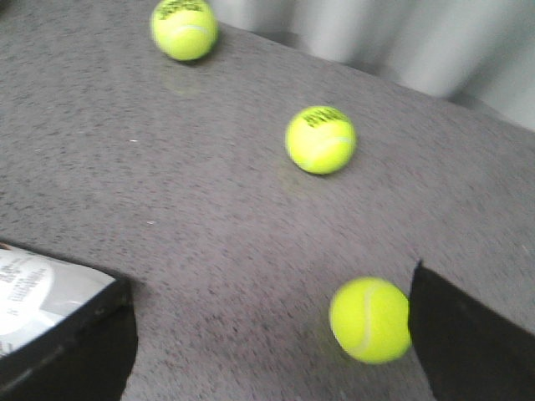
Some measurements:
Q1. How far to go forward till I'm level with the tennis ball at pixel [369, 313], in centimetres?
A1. 17.0 centimetres.

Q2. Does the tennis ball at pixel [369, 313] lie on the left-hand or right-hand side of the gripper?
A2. Right.

